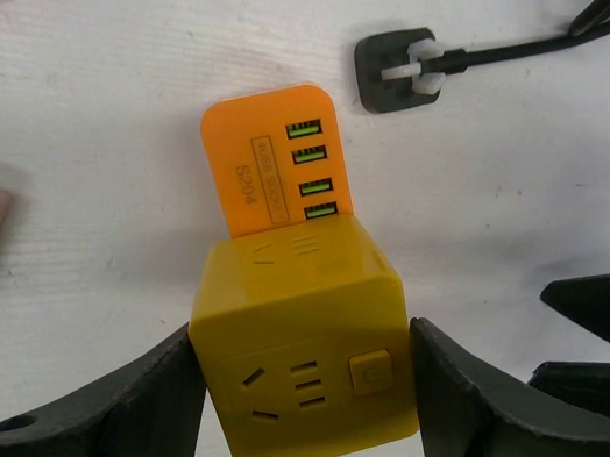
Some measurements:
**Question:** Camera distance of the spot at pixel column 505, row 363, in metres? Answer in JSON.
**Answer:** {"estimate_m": 0.283}

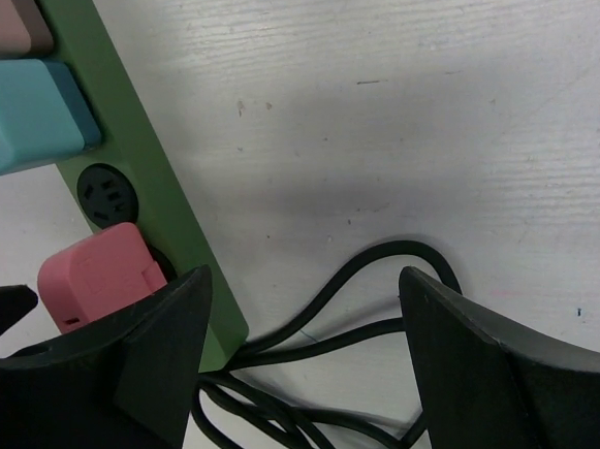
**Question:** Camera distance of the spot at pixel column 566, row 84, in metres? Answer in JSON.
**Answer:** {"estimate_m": 0.151}

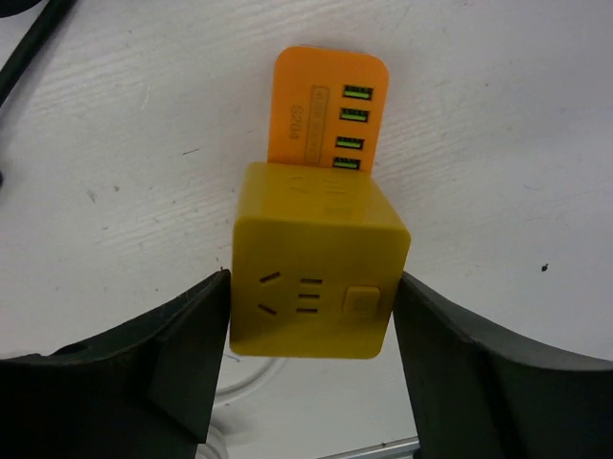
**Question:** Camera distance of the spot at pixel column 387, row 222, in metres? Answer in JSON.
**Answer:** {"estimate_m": 0.129}

